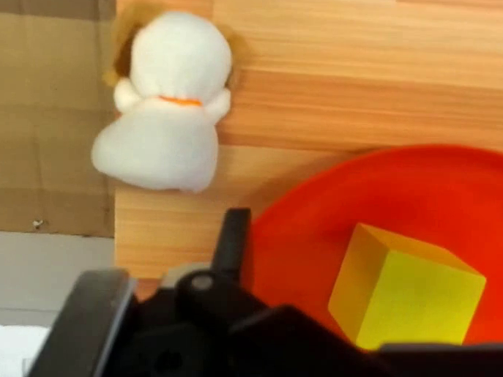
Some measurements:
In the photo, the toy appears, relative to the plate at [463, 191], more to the left.
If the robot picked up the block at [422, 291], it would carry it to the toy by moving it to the left in the frame.
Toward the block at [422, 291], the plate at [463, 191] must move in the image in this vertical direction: down.
